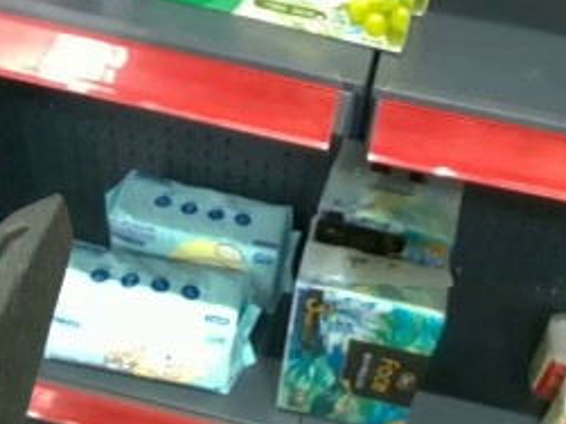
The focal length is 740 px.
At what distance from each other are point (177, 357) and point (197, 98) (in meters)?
0.334

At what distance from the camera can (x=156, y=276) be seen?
0.740 m

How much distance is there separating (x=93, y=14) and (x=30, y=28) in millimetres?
41

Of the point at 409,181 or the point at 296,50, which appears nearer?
the point at 296,50

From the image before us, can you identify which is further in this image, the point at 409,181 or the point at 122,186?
the point at 122,186

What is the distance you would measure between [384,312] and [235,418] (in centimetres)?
20.9

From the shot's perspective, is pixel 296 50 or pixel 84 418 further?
pixel 84 418

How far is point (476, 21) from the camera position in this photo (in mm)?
566

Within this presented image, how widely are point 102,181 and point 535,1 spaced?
1.705ft

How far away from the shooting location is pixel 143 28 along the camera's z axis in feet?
1.577

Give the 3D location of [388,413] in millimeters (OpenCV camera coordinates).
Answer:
(107, 201, 720)

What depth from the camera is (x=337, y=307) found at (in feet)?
2.084

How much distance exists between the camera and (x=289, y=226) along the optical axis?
2.758ft

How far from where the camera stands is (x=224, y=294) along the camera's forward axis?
28.80 inches

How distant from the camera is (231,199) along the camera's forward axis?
2.767 feet

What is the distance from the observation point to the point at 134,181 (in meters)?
0.836

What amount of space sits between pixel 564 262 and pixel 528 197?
0.091 metres

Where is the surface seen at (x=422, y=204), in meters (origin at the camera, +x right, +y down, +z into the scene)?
(0.139, -0.007, 0.723)

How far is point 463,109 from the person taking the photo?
1.507ft

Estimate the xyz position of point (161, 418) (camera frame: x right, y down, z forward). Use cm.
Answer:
(-12.1, 20.8, 73.1)

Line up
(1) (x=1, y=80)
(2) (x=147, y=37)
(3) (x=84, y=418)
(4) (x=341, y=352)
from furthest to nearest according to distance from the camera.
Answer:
(1) (x=1, y=80) > (3) (x=84, y=418) > (4) (x=341, y=352) > (2) (x=147, y=37)

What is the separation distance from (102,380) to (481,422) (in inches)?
15.74

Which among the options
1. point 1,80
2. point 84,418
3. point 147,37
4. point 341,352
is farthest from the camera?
point 1,80
